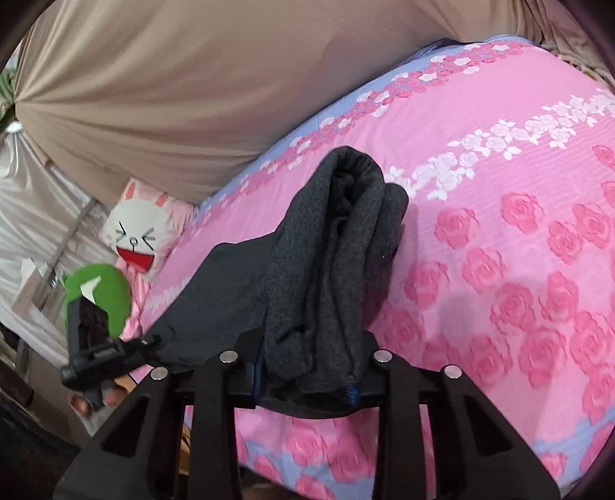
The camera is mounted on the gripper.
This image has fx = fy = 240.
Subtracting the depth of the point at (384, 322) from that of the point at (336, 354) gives -6.9cm.
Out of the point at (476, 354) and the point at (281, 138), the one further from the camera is the point at (281, 138).
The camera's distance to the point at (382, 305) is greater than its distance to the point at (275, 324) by 7.0cm.
